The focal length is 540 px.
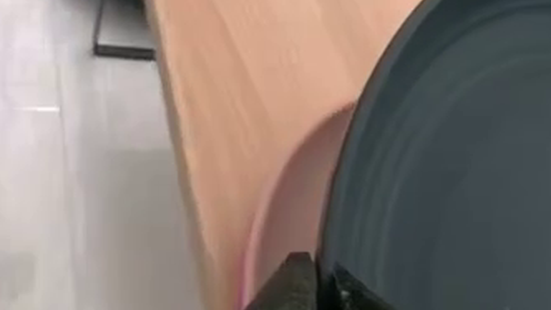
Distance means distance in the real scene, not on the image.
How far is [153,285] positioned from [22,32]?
0.697 ft

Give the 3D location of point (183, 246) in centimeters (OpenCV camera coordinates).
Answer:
(-5.8, 5.8, 33.4)

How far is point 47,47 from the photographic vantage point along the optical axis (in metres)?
0.386

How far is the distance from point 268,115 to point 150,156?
165 mm

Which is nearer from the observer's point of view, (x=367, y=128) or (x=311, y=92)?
(x=367, y=128)

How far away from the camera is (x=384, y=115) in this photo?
0.408 ft

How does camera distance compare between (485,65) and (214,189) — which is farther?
(214,189)

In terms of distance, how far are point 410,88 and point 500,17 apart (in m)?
0.034

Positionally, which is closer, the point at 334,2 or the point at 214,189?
the point at 214,189

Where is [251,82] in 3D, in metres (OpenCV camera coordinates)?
(-0.011, -0.031, 0.231)

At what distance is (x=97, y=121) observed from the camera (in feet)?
1.196

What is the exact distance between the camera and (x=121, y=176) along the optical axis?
0.348 metres

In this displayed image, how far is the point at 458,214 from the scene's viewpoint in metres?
0.132

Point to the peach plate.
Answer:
[282, 213]

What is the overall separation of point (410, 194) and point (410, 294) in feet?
0.076

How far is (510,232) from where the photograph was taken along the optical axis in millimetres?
136

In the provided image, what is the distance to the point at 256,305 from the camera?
0.079m

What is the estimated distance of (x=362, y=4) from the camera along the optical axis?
29.8cm
